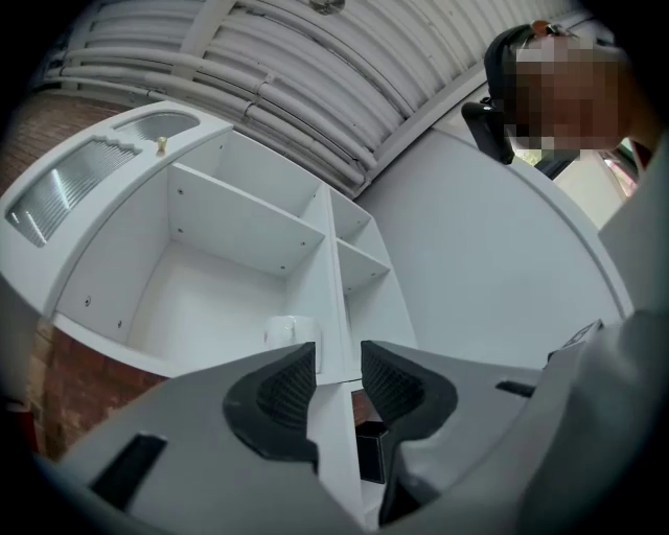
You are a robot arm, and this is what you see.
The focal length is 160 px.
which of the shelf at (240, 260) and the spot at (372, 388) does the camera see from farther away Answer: The shelf at (240, 260)
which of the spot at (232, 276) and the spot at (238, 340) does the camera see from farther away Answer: The spot at (232, 276)
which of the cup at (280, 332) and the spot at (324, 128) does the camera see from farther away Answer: The spot at (324, 128)
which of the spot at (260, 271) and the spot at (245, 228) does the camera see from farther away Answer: The spot at (260, 271)
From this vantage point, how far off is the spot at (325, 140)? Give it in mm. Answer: 1131 mm
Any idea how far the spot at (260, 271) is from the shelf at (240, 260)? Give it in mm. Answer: 72 mm
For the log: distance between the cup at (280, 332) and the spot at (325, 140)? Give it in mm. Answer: 1489 mm
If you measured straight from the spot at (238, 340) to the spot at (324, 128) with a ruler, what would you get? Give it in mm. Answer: 1209 mm
